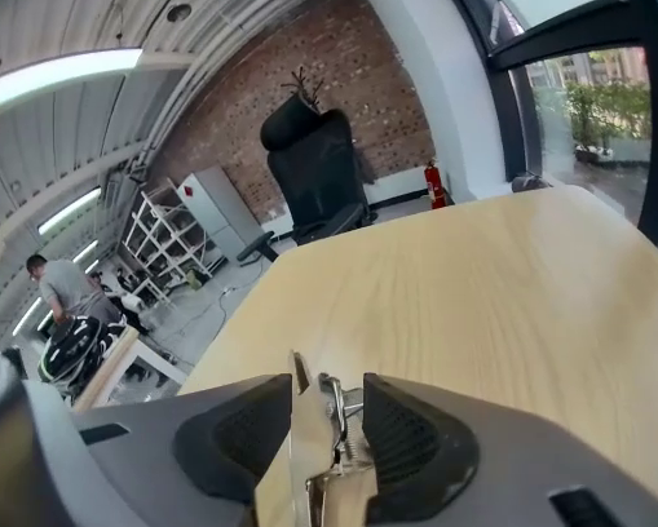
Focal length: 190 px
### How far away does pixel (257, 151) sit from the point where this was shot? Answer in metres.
2.37 m

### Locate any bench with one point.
(490, 297)

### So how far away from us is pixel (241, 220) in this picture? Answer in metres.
2.77 m

